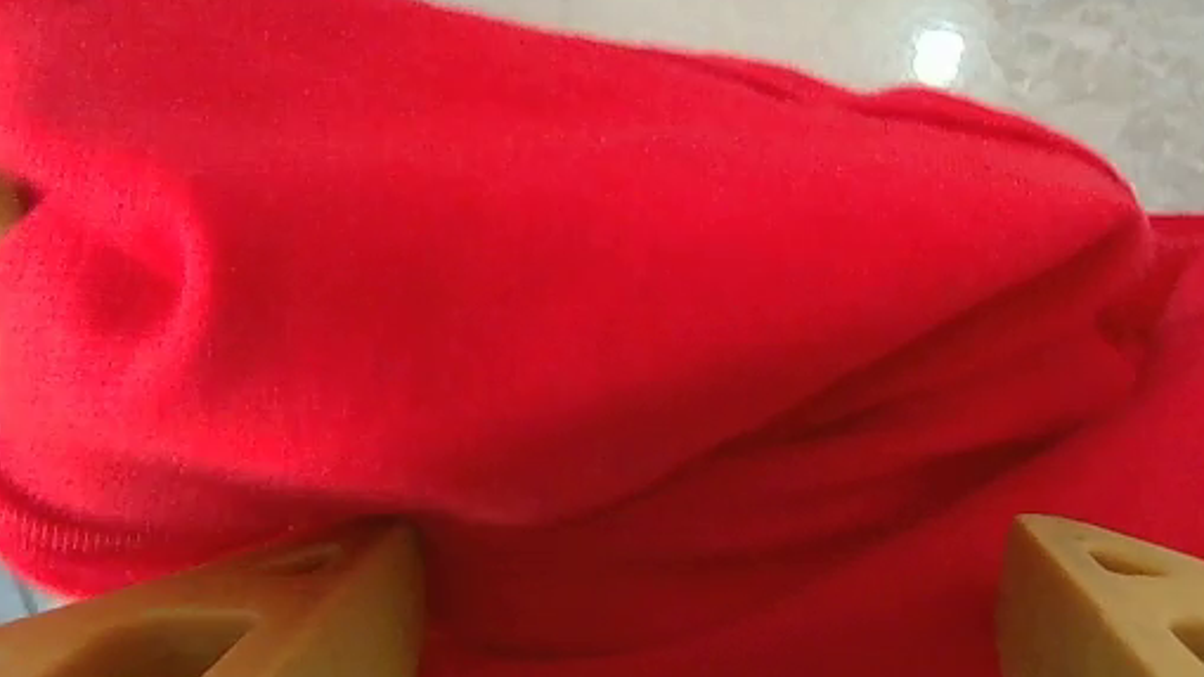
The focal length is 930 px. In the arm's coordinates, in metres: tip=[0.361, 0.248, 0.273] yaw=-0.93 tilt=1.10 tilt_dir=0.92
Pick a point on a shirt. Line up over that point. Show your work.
Shirt: at (618, 327)
Spot straight below the gripper: (710, 560)
Offset right in the picture: about 0.009 m, after correcting for the viewing angle (in raw pixels, the point is left of the landing spot)
Offset up in the picture: about 0.011 m
Picture right, in the arm's axes = (cos(yaw), sin(yaw)) = (cos(-0.93), sin(-0.93)) = (0.598, -0.802)
Picture up, in the arm's axes = (-sin(yaw), cos(yaw)) = (0.802, 0.598)
Move = offset right * picture right + offset up * picture up = 0.009 * (0.598, -0.802) + 0.011 * (0.802, 0.598) = (0.014, -0.001) m
Target = tip + move = (0.361, 0.248) + (0.014, -0.001) = (0.375, 0.247) m
Distance to move = sqrt(0.014^2 + (-0.001)^2) = 0.014 m
Lined up before the move (within 0.02 m)? 0.014 < 0.02, so yes
